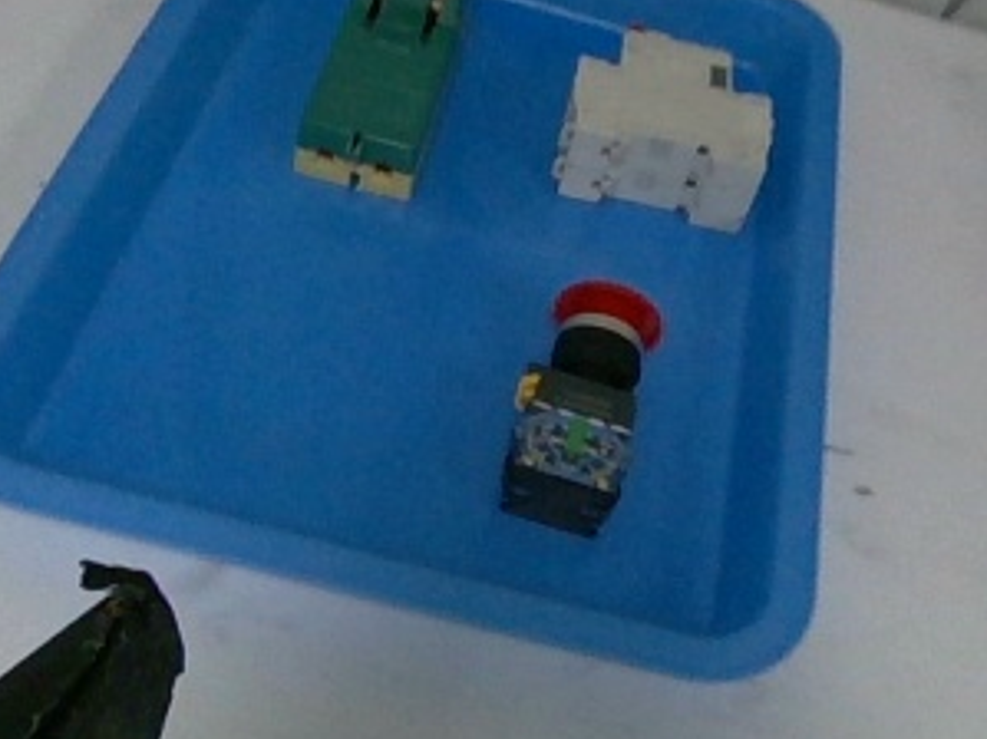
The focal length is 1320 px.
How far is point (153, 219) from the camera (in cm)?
45.2
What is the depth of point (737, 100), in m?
0.493
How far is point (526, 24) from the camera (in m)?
0.557
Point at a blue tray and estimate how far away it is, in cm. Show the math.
Pixel: (226, 354)
Endpoints: (68, 157), (825, 353)
Apparent size = √((825 − 68)² + (353 − 157)²) = 782 px
Actual size ≈ 25.5 cm
Distance = focal length × actual size ÷ apparent size = 1320 × 25.5 ÷ 782 = 43.0 cm
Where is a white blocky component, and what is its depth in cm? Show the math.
Pixel: (658, 130)
Endpoints: (570, 104), (767, 148)
Apparent size = √((767 − 570)² + (148 − 104)²) = 202 px
Actual size ≈ 7.3 cm
Distance = focal length × actual size ÷ apparent size = 1320 × 7.3 ÷ 202 = 47.7 cm
